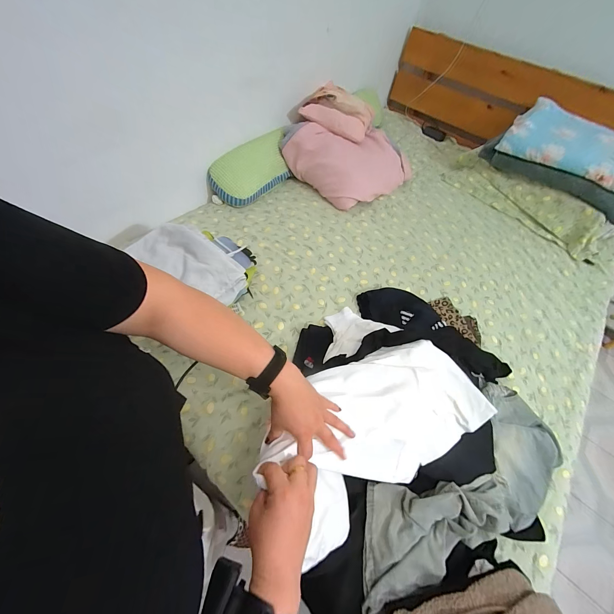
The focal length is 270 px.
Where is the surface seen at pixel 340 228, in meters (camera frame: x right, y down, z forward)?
(0.136, -0.321, 1.088)

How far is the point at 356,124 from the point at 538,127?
2.443ft

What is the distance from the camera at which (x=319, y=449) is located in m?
0.450

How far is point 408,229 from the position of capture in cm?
113.5

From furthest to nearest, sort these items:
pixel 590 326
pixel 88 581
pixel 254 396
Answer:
pixel 590 326, pixel 254 396, pixel 88 581

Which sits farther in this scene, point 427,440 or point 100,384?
point 427,440

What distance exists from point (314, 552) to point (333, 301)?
0.629m

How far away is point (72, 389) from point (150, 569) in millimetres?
269

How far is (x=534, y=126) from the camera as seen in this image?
110.2 cm

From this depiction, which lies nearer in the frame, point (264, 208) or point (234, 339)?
point (234, 339)

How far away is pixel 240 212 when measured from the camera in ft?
3.587

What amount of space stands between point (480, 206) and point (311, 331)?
1064 mm

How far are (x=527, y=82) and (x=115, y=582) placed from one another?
2112mm

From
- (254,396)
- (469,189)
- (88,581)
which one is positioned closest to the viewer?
(88,581)

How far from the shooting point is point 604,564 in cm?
101.3

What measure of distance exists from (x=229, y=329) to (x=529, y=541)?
31.88 inches

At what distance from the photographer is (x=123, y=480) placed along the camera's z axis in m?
0.399

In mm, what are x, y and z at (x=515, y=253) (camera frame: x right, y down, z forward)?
(874, -223, 1118)

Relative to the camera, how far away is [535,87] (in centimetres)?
125.5

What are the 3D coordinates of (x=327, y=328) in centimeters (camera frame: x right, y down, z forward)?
(6.2, 6.8, 82.5)

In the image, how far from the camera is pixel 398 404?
0.551 m

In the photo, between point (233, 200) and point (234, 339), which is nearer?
point (234, 339)

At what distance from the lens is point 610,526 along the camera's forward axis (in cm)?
108.2
